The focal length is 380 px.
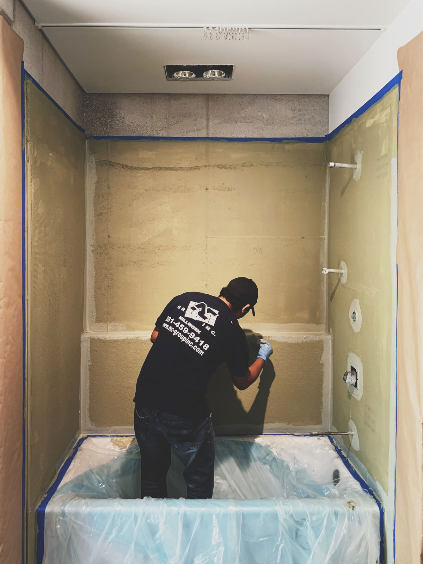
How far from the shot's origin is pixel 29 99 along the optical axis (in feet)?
5.04

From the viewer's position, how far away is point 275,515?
162 centimetres

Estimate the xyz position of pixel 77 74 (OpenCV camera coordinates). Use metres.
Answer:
(-0.72, -1.11, 2.05)

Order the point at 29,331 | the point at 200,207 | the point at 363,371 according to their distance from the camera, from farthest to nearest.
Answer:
the point at 200,207 > the point at 363,371 > the point at 29,331

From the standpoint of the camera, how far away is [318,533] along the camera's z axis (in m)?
1.61

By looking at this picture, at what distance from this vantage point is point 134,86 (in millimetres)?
2184

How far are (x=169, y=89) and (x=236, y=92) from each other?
398 millimetres

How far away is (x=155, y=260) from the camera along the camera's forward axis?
235cm

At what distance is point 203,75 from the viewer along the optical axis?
2.00 meters

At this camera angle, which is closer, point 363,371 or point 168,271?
point 363,371

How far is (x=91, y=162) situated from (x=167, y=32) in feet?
3.04

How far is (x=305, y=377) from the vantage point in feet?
7.66

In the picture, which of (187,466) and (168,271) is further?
(168,271)

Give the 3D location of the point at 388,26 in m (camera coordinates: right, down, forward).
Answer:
(0.73, -1.06, 1.59)

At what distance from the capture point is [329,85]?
2184 mm

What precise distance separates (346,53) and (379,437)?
176cm

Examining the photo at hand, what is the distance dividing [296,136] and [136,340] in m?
1.57

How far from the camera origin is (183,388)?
171 centimetres

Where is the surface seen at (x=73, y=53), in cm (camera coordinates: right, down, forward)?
(-65, -109, 182)

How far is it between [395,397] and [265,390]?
931 millimetres

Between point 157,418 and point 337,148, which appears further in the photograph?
point 337,148

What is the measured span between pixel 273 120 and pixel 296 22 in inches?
29.1

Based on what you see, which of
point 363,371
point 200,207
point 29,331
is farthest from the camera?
point 200,207
